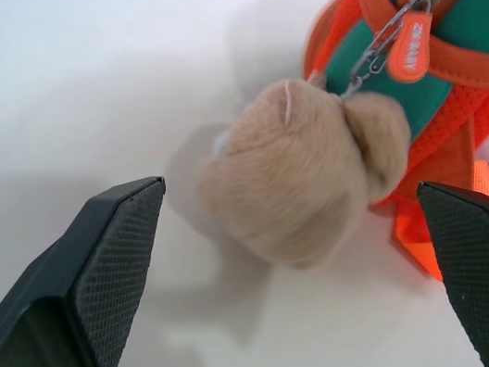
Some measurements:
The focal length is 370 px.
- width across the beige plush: 7 cm
